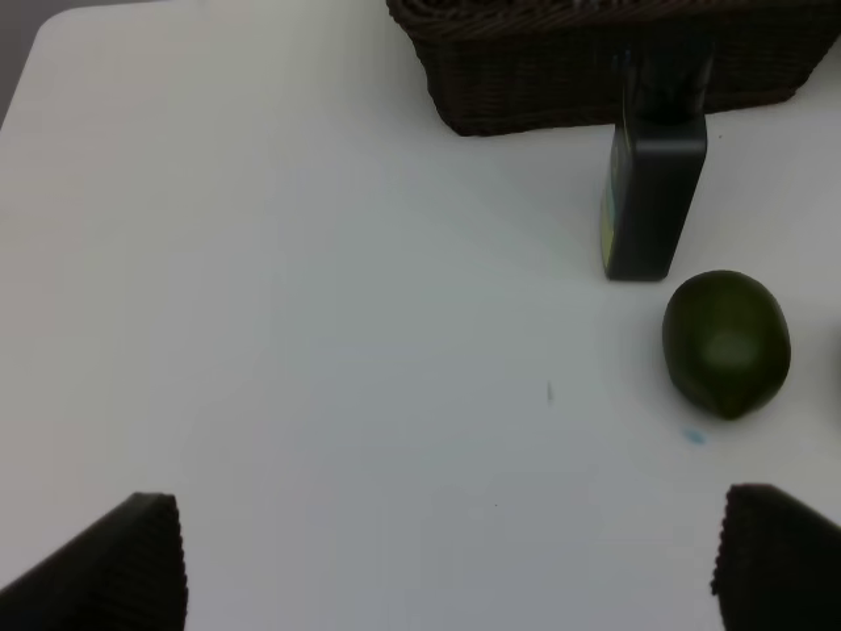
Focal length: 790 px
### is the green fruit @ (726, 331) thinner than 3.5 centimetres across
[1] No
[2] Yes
[1] No

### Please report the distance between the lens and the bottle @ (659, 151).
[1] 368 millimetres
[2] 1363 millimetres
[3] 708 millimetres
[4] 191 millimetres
[1] 368 millimetres

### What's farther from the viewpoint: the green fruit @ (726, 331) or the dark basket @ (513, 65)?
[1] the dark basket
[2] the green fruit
[1] the dark basket

